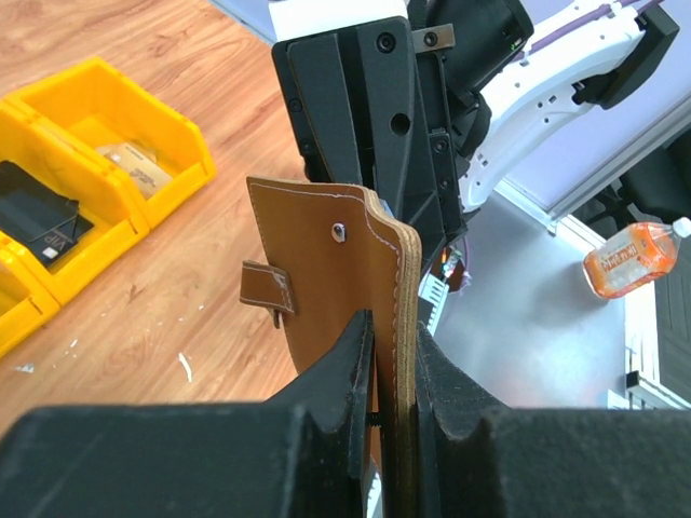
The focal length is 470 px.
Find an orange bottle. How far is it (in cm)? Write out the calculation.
Location: (635, 258)
Edge pixels: (627, 226), (654, 278)
Span in pixels = sqrt((654 - 627)**2 + (278 - 226)**2) = 59 px
Actual span ~ 10.3 cm
Depth = focal length * actual span / span in pixels = 470 * 10.3 / 59 = 82.1 cm
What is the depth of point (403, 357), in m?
0.103
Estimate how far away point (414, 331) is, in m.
0.103
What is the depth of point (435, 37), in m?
0.199
